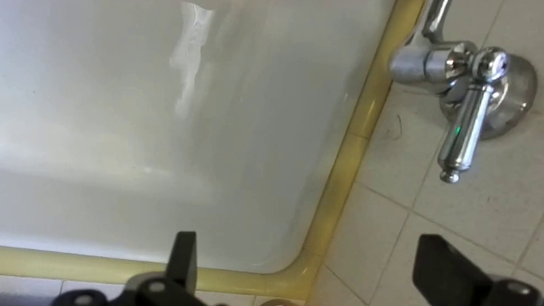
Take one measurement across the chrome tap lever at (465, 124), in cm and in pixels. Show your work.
Actual size: about 8.3 cm
Edges: (444, 181), (495, 48)
Size in pixels = sqrt((495 - 444)^2 + (181 - 48)^2) = 142 px
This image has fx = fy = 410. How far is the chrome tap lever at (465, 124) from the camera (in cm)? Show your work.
Distance = focal length * actual size / size in pixels = 410 * 8.3 / 142 = 24.0 cm
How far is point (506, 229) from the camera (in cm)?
31.3
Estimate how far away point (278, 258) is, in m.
0.504
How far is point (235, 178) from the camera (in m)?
0.610
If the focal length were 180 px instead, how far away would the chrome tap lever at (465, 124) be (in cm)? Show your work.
Distance = focal length * actual size / size in pixels = 180 * 8.3 / 142 = 10.5 cm
